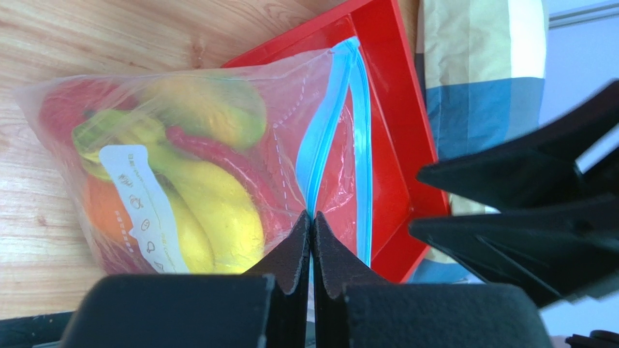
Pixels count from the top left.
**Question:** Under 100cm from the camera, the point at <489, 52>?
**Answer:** Yes.

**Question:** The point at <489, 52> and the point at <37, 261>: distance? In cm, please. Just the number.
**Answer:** 66.4

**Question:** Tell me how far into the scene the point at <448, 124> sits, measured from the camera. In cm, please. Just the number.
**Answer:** 56.8

